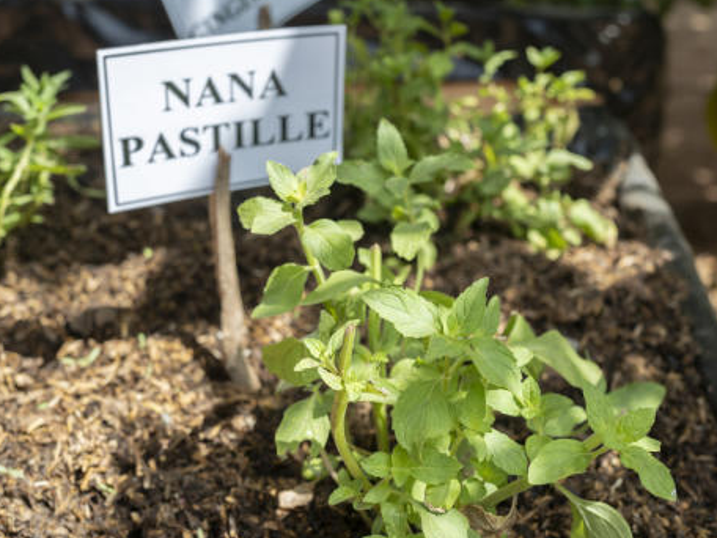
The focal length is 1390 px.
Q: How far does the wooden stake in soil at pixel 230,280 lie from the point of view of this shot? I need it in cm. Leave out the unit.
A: 79.6
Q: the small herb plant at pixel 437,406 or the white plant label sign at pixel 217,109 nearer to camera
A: small herb plant
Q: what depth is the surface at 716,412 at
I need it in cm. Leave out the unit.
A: 82.2
